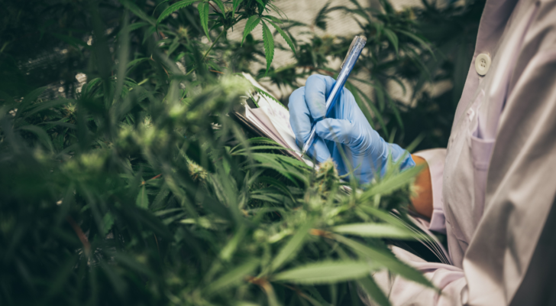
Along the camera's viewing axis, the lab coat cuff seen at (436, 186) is 14.7 in out.
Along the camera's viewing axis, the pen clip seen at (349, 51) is 12.9 in out.
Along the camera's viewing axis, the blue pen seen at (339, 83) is 13.0 in out.
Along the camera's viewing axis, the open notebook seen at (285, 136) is 12.0 in out.
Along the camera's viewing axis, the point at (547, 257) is 9.3 in out.
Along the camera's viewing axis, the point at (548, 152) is 8.8 in out.
